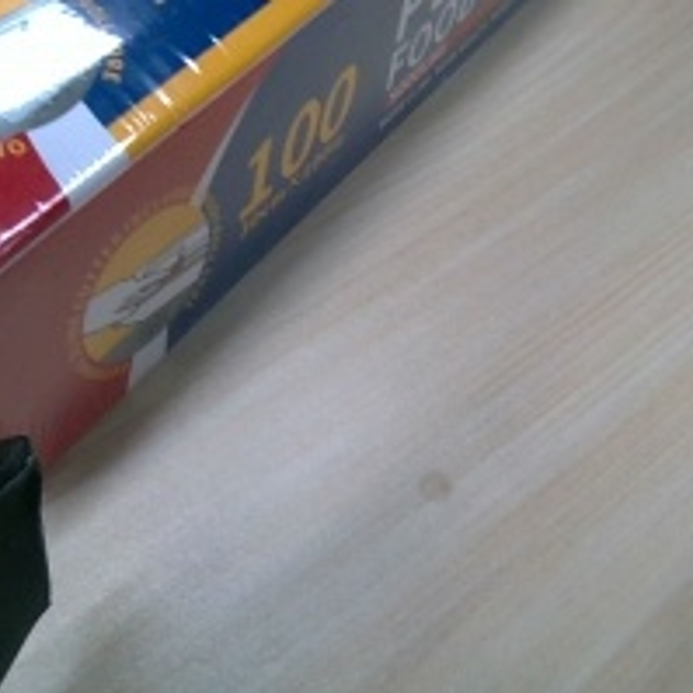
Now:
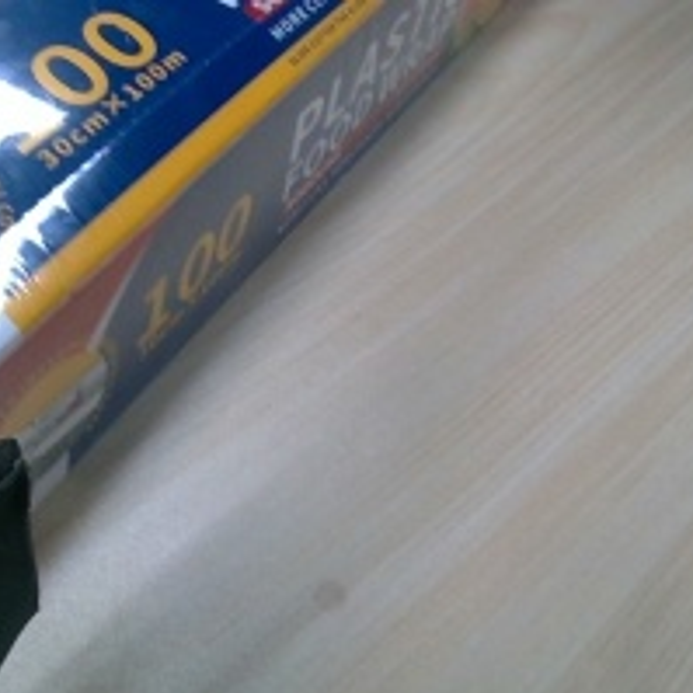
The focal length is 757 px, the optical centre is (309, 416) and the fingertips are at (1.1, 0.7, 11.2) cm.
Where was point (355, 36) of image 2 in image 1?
out of view
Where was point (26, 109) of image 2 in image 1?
out of view
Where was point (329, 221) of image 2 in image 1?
[431, 123]
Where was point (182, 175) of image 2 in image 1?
[291, 19]
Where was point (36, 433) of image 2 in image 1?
[138, 290]
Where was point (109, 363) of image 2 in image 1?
[211, 230]
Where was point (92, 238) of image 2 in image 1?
[200, 71]
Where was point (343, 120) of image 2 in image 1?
[449, 6]
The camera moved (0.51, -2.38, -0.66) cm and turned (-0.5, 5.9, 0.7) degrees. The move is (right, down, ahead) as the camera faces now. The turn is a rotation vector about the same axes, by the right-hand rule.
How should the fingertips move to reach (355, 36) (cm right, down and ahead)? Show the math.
Match in image 1: out of view, so can't triangulate
Estimated depth: about 15.3 cm
Right of the camera = (x - centre x) * depth / focal length = (355 - 309) * 15.3 / 757 = 0.9 cm
Down from the camera = (y - centre y) * depth / focal length = (36 - 416) * 15.3 / 757 = -7.7 cm
Offset = (right, down, depth) - fingertips = (0.9, -7.7, 15.3) - (1.1, 0.7, 11.2) = (-0.2, -8.4, 4.1) cm
Between the fingers? no
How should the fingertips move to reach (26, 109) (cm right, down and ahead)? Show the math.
Match in image 1: out of view, so can't triangulate
Estimated depth: about 12.1 cm
Right of the camera = (x - centre x) * depth / focal length = (26 - 309) * 12.1 / 757 = -4.5 cm
Down from the camera = (y - centre y) * depth / focal length = (109 - 416) * 12.1 / 757 = -4.9 cm
Offset = (right, down, depth) - fingertips = (-4.5, -4.9, 12.1) - (1.1, 0.7, 11.2) = (-5.6, -5.6, 0.9) cm
Between the fingers? no
